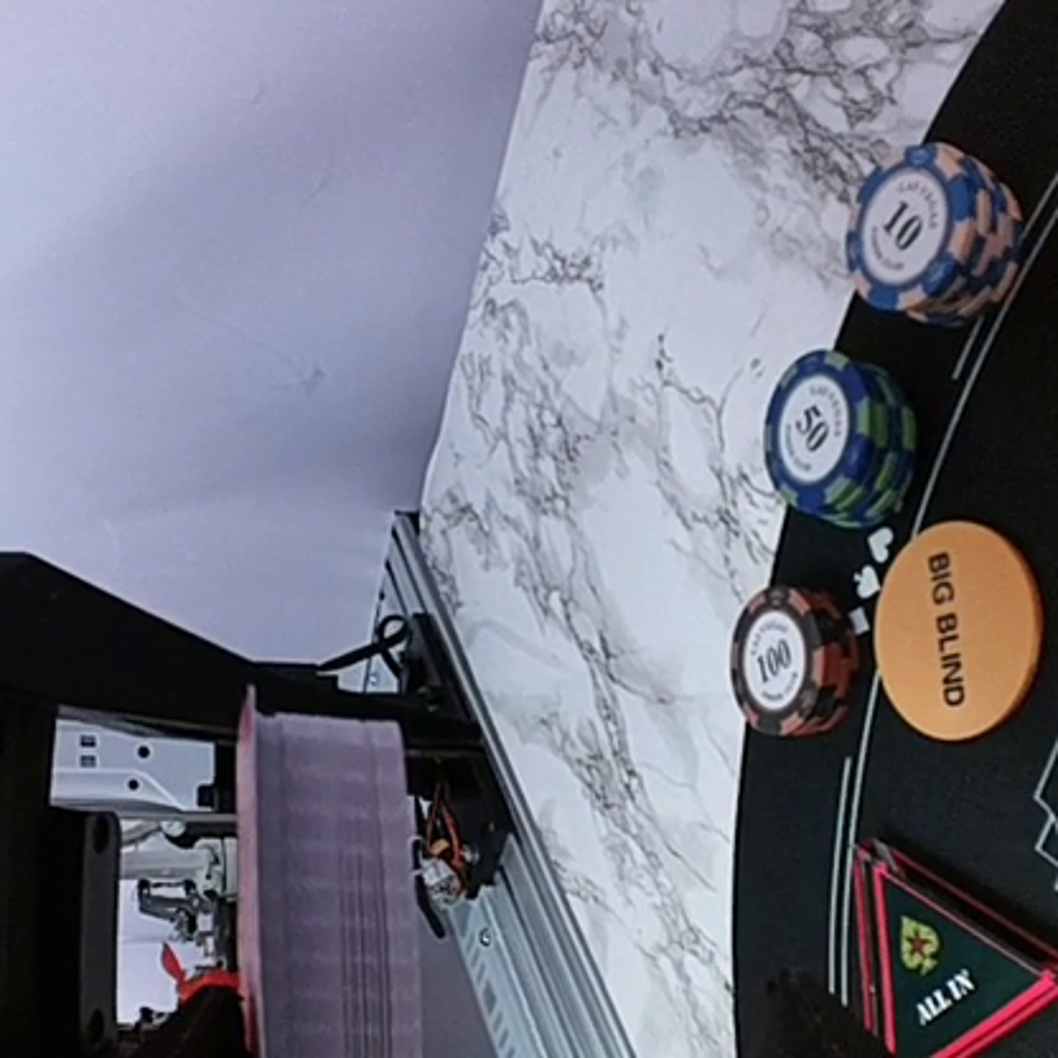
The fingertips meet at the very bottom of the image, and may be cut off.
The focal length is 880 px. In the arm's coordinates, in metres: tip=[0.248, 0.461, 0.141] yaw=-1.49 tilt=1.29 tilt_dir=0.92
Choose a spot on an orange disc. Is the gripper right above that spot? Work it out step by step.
Orange disc: at (957, 616)
Going straight down, the gripper lands at: (507, 1028)
Offset right in the image ~ -0.028 m (as if seen from straight overhead; perspective puts the point's pixel right of the landing spot)
Offset up in the image ~ 0.062 m
Image right, in the arm's axes = (cos(yaw), sin(yaw)) = (cos(-1.49), sin(-1.49)) = (0.081, -0.997)
Image up, in the arm's axes = (-sin(yaw), cos(yaw)) = (0.997, 0.081)
Move = offset right * image right + offset up * image up = -0.028 * (0.081, -0.997) + 0.062 * (0.997, 0.081) = (0.060, 0.033) m
Goal = tip + move = (0.248, 0.461) + (0.060, 0.033) = (0.308, 0.494) m
Distance to move = sqrt(0.060**2 + 0.033**2) = 0.068 m
Lined up (within 0.02 m)? 0.068 >= 0.02, so no
